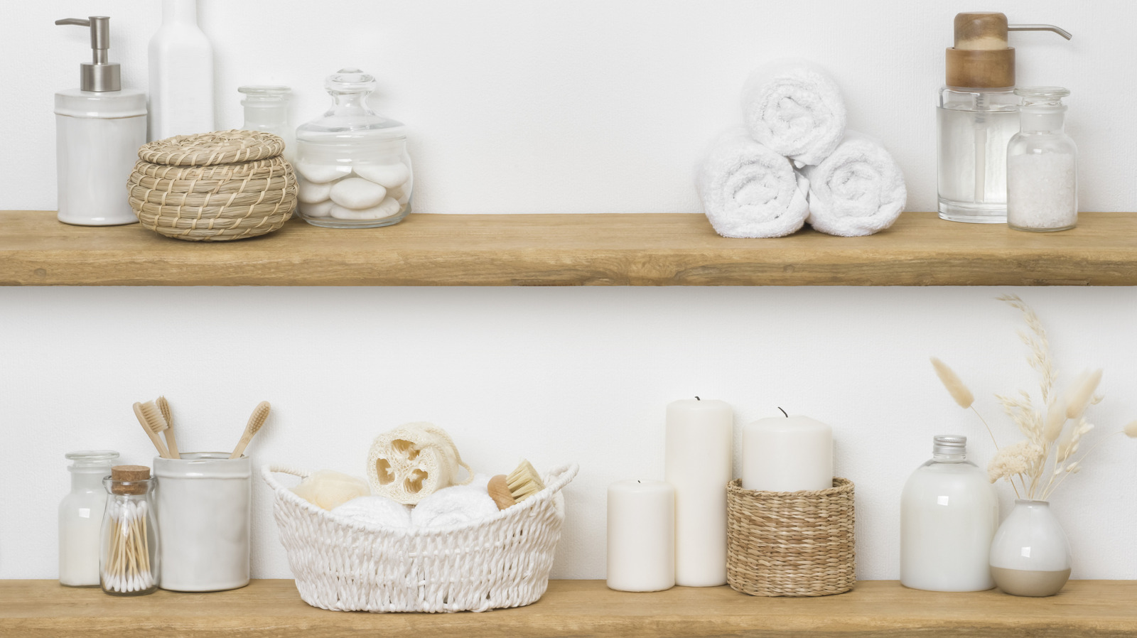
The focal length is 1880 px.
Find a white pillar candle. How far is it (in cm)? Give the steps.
Location: (701, 488)
Edges: (696, 399), (701, 586)
Size in the image = √((701 - 696)² + (586 - 399)²) = 187 px
True size ≈ 15.8 cm
Distance = focal length · true size / size in the image = 1880 · 15.8 / 187 = 158.8 cm
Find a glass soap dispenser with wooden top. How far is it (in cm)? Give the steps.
Location: (977, 117)
Edges: (966, 219), (990, 13)
Size in the image = √((990 - 966)² + (219 - 13)²) = 207 px
True size ≈ 17.6 cm
Distance = focal length · true size / size in the image = 1880 · 17.6 / 207 = 159.8 cm
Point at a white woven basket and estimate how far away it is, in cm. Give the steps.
Location: (420, 555)
Edges: (288, 555), (551, 553)
Size in the image = √((551 - 288)² + (555 - 553)²) = 263 px
True size ≈ 21.2 cm
Distance = focal length · true size / size in the image = 1880 · 21.2 / 263 = 151.5 cm
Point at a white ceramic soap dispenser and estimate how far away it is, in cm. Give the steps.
Location: (97, 139)
Edges: (94, 225), (101, 16)
Size in the image = √((101 - 94)² + (225 - 16)²) = 209 px
True size ≈ 17.6 cm
Distance = focal length · true size / size in the image = 1880 · 17.6 / 209 = 158.3 cm
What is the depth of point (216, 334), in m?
1.618
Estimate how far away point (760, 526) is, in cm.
154.7
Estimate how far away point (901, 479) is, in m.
1.632
